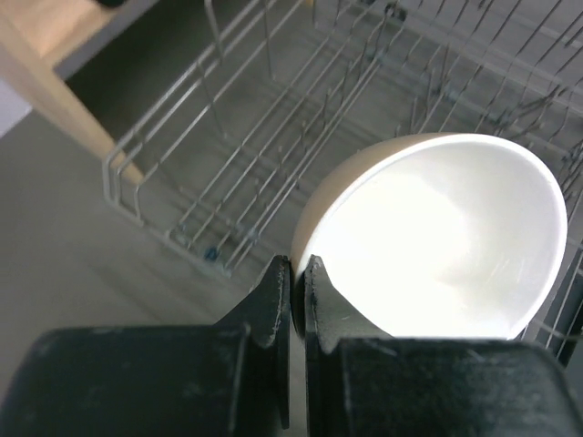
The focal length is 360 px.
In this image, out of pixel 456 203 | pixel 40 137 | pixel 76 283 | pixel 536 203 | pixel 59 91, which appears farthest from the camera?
pixel 40 137

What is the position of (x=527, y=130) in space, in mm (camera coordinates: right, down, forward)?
(324, -124, 492)

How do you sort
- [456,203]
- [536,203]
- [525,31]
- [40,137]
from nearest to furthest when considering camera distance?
[536,203], [456,203], [40,137], [525,31]

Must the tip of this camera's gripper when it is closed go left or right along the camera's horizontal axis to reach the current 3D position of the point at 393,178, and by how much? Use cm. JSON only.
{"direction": "right", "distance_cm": 4.3}

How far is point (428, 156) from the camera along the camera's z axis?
0.150 m

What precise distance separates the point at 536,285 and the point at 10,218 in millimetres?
543

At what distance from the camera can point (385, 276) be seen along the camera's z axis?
17.8 cm

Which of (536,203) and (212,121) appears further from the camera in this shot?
(212,121)

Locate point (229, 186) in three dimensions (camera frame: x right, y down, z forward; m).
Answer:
(-0.087, -0.043, 0.460)

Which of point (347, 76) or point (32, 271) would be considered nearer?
point (32, 271)

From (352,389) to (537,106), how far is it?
24.11 inches

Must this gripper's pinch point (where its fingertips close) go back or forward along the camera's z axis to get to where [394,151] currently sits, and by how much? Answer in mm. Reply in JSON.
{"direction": "back", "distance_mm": 32}

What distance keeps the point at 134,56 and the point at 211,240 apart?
12.17 inches

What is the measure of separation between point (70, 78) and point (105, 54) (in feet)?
0.200

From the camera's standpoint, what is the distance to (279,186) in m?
0.462

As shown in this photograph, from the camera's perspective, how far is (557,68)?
53.1 centimetres

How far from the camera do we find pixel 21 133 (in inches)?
18.71

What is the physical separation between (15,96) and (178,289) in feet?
1.097

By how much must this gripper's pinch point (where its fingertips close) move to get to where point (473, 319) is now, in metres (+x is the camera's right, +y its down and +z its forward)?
(0.083, 0.028, 0.018)

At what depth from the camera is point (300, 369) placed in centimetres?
11.7

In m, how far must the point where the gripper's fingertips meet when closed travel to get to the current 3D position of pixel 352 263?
0.035

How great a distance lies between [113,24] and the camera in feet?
1.700

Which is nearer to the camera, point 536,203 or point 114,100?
point 536,203

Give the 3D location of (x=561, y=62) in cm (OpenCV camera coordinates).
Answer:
(40.2, -23.8, 53.3)

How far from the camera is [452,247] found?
0.176 meters

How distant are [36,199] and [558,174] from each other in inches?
26.86

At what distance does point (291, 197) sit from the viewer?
18.05 inches
